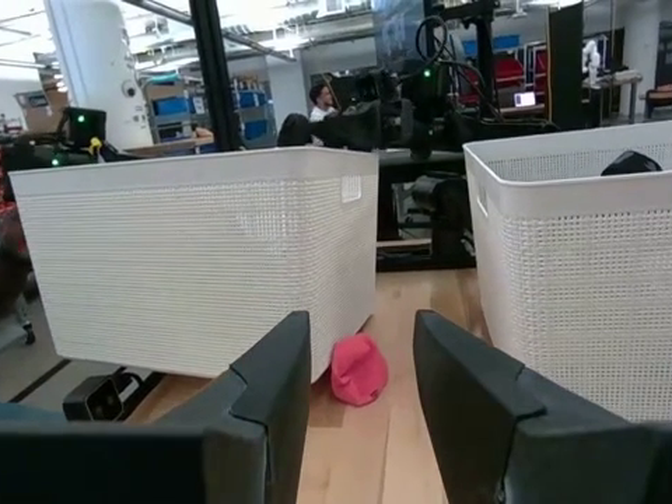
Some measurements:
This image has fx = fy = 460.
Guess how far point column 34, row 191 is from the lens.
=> ~46.0 centimeters
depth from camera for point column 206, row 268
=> ~41.3 centimeters
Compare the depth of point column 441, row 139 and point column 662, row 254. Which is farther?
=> point column 441, row 139
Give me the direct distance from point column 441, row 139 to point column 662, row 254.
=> ~45.1 centimeters
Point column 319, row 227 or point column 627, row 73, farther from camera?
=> point column 627, row 73
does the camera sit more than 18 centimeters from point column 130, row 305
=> yes
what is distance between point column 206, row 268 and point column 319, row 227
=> ~11.1 centimeters
